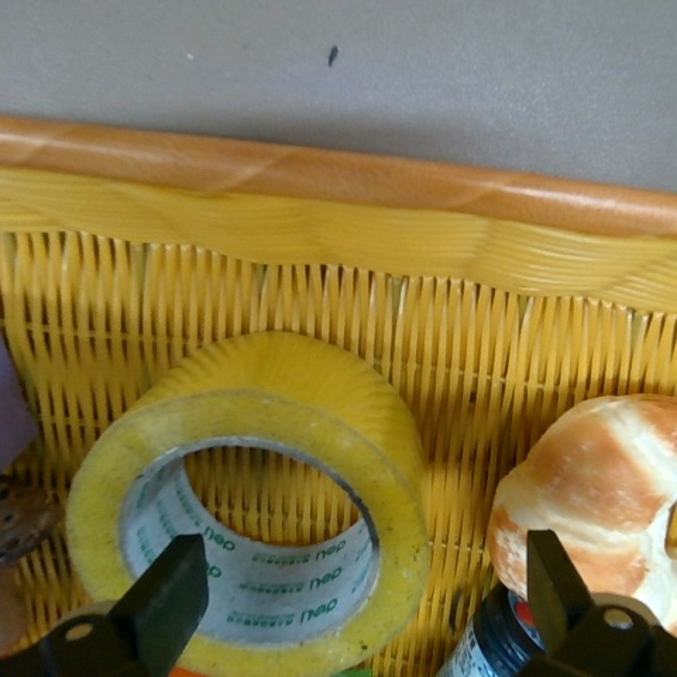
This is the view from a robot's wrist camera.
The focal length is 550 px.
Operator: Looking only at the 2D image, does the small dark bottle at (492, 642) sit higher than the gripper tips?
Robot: No
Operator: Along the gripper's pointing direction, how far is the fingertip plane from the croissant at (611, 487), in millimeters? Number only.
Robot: 8
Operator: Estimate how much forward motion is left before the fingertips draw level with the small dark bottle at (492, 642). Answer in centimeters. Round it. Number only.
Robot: 3
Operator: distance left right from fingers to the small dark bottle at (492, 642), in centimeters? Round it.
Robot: 4 to the right
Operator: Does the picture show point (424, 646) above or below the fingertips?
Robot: Below
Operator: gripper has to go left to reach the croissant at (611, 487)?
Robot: No
